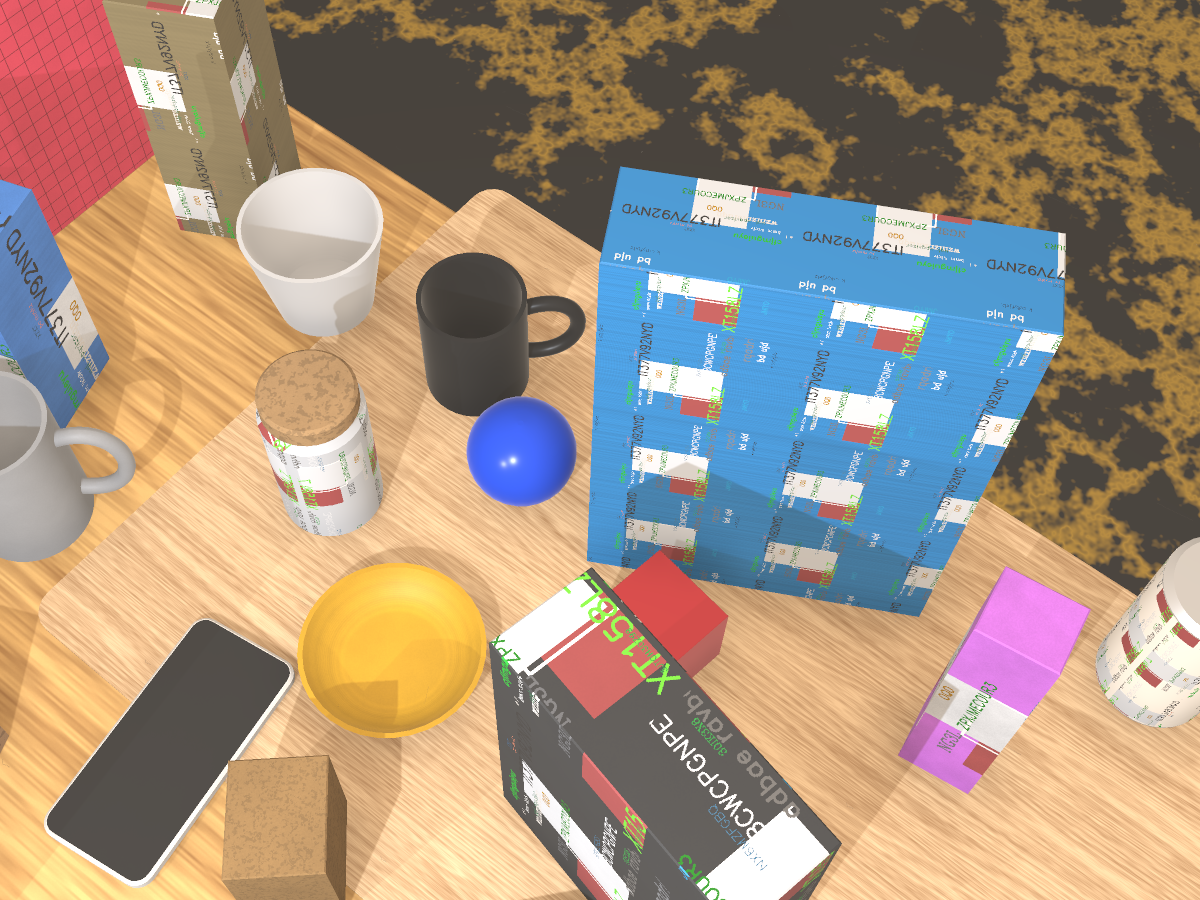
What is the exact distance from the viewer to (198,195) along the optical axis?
993 millimetres

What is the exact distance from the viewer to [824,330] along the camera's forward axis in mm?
668

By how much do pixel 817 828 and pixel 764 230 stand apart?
257 millimetres

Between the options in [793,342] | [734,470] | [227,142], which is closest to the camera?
[793,342]

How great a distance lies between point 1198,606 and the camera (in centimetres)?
77.2

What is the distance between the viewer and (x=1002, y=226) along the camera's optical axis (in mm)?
670

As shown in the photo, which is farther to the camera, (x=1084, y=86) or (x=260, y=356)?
(x=1084, y=86)

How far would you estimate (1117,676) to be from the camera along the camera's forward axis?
85.1 centimetres

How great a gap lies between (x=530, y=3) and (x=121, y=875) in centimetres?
148.2

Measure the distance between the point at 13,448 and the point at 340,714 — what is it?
0.890ft

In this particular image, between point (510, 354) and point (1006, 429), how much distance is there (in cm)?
32.5

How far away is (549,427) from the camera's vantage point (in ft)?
2.906

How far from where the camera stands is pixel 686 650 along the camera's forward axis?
2.705ft

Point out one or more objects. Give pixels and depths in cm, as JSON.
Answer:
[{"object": "box", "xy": [285, 830], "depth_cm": 74.4}, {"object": "mug", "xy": [46, 475], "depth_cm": 85.1}]

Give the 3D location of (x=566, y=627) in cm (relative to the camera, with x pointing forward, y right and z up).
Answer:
(65.1, -1.5, -7.7)

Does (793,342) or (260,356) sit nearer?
(793,342)

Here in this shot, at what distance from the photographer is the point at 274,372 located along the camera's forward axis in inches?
32.62

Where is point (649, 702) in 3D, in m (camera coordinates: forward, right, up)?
(0.635, 0.021, -0.107)
